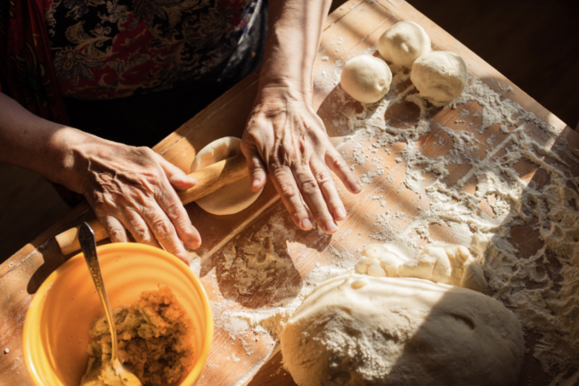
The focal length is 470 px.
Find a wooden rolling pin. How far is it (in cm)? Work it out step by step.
Pixel: (189, 195)
Edge pixels: (58, 243), (338, 136)
Size in the image = sqrt((338 - 58)^2 + (243 - 136)^2) = 300 px
Physical size: about 35.4 cm
Depth = focal length * physical size / size in the image = 470 * 35.4 / 300 = 55.5 cm
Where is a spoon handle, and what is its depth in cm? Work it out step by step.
Pixel: (98, 278)
Edge pixels: (84, 223), (116, 358)
Size in the image = sqrt((116 - 84)^2 + (358 - 223)^2) = 139 px
Physical size: about 12.4 cm
Depth = focal length * physical size / size in the image = 470 * 12.4 / 139 = 41.9 cm
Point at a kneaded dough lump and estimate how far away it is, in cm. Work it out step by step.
Pixel: (426, 266)
Edge pixels: (360, 259), (483, 271)
Size in the image = sqrt((483 - 360)^2 + (271 - 259)^2) = 124 px
Physical size: about 13.6 cm
Depth = focal length * physical size / size in the image = 470 * 13.6 / 124 = 51.5 cm
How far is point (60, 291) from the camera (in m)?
0.453
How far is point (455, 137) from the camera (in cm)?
62.8
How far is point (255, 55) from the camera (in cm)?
74.9
